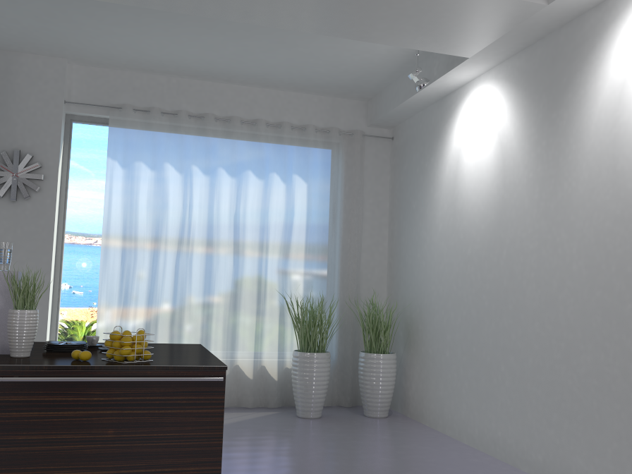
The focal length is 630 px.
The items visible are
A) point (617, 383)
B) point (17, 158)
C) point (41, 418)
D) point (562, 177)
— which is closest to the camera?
point (41, 418)

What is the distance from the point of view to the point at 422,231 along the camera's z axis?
6443 mm

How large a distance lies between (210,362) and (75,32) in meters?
3.76

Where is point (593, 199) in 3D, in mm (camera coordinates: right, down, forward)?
(1796, -244, 4072)

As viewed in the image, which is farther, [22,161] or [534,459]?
[22,161]

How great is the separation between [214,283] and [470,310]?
269 cm

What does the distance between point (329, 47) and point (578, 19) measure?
2229mm

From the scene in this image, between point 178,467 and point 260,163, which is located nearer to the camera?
point 178,467

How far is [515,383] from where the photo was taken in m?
4.76

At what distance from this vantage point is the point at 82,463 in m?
2.97

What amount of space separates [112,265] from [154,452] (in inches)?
141

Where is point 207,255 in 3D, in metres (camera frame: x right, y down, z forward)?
(-1.15, 0.20, 6.58)

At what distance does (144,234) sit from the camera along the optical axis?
643cm

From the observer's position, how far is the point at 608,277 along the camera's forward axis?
3.90 metres

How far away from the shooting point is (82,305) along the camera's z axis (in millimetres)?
6408

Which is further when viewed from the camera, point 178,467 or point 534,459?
point 534,459

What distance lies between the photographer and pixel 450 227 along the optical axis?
19.3 ft

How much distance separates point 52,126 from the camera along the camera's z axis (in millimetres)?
6192

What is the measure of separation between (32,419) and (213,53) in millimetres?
4062

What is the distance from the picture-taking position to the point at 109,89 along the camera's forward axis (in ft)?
21.4

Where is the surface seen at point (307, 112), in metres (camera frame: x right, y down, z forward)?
(-0.09, -1.42, 7.13)

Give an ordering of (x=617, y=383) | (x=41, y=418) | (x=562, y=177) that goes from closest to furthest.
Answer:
(x=41, y=418), (x=617, y=383), (x=562, y=177)

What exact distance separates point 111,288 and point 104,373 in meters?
3.44
